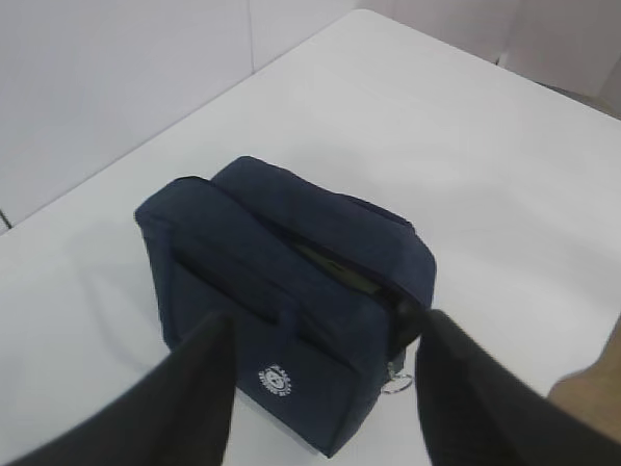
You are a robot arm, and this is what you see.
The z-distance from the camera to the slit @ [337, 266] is 37.4cm.
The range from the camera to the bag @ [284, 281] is 35.1cm.
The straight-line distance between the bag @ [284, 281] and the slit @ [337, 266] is 4.5cm.
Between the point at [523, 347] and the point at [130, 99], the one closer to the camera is the point at [523, 347].
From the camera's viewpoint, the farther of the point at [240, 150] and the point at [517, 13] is the point at [517, 13].
